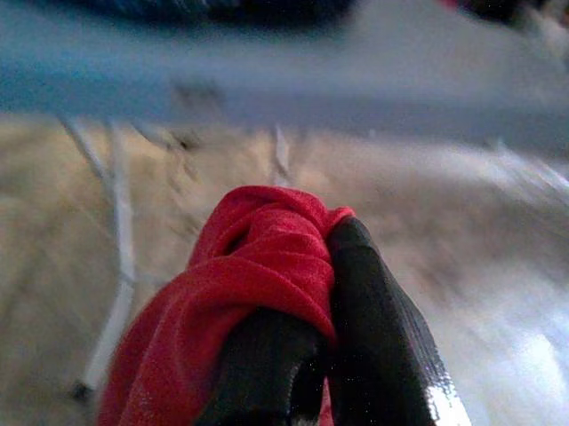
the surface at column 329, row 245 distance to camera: 3 in
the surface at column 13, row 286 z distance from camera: 35 in
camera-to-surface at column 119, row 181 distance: 30 in
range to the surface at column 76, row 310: 35 in
